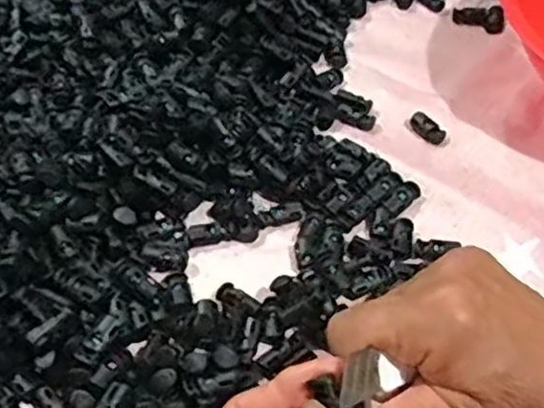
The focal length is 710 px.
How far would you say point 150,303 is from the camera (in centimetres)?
39.9

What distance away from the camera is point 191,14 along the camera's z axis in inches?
20.76

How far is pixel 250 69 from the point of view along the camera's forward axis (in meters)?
0.519

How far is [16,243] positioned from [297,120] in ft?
0.646

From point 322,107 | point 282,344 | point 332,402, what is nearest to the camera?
point 332,402

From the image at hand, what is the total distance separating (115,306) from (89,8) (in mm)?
274

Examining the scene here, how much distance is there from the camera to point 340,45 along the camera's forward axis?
22.03 inches

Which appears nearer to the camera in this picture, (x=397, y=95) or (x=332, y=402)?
(x=332, y=402)

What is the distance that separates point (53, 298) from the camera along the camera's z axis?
1.260 ft

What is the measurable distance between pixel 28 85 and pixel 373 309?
1.136 feet

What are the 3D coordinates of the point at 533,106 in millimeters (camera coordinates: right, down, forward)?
(187, -69, 499)

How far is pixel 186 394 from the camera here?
35.2cm

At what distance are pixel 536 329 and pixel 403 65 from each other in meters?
0.319

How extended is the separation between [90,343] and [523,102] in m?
0.340

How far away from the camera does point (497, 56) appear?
54.1cm

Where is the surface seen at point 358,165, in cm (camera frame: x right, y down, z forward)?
(5.7, -2.5, 46.1)

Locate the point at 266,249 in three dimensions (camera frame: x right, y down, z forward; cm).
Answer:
(-0.2, 2.8, 43.2)

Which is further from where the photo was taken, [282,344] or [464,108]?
[464,108]

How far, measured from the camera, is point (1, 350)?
374 millimetres

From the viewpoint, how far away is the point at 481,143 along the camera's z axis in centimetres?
47.4

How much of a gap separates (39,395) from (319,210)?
0.624ft

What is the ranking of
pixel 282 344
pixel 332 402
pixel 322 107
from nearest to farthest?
1. pixel 332 402
2. pixel 282 344
3. pixel 322 107

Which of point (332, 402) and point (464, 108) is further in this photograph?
point (464, 108)
